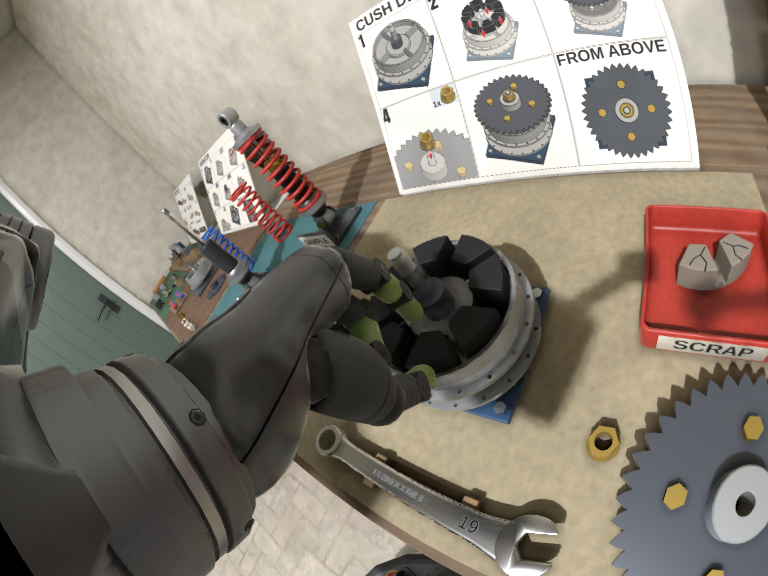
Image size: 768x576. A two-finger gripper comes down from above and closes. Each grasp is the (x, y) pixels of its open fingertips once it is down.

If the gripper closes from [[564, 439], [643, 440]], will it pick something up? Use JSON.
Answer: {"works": true}

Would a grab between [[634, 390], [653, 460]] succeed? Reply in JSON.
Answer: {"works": false, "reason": "misses"}

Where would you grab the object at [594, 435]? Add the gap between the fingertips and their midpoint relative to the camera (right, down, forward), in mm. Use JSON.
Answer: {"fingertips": [[574, 445], [632, 441]], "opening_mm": 41, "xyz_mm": [144, 103, 168]}

